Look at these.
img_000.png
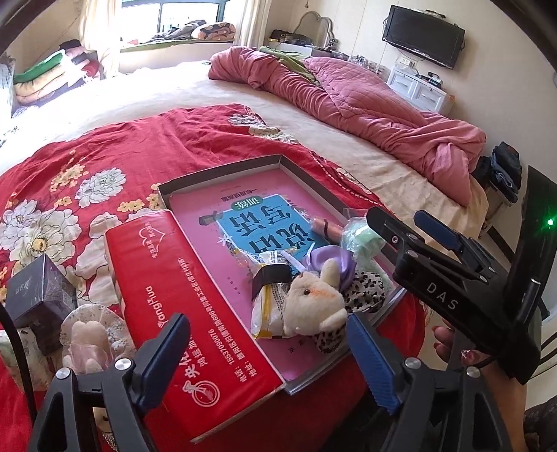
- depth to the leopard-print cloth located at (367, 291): 20 cm
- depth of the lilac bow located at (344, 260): 20 cm
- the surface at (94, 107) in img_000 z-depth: 63 cm
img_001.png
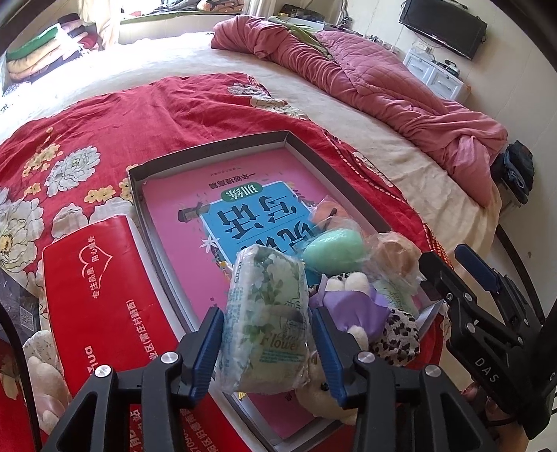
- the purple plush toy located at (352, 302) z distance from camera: 13 cm
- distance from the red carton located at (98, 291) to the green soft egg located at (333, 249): 17 cm
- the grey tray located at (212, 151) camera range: 27 cm
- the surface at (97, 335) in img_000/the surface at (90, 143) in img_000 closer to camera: The surface at (97, 335) in img_000
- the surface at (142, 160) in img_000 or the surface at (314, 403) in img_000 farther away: The surface at (142, 160) in img_000
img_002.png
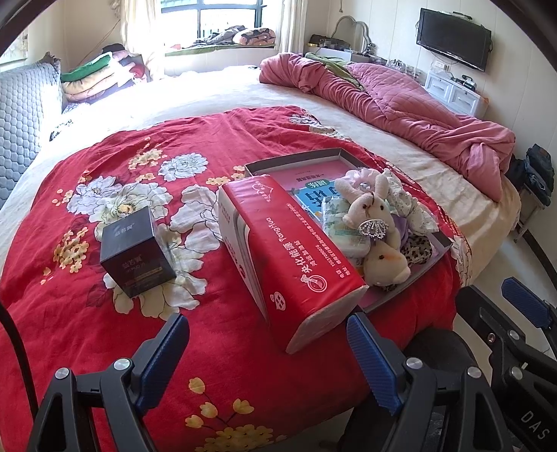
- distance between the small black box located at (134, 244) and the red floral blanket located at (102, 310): 10 cm
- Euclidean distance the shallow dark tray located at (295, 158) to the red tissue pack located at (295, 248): 28 cm
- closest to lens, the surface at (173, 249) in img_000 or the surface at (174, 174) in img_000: The surface at (173, 249) in img_000
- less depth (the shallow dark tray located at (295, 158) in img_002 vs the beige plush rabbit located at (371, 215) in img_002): The beige plush rabbit
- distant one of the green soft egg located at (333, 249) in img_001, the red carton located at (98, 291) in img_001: The green soft egg
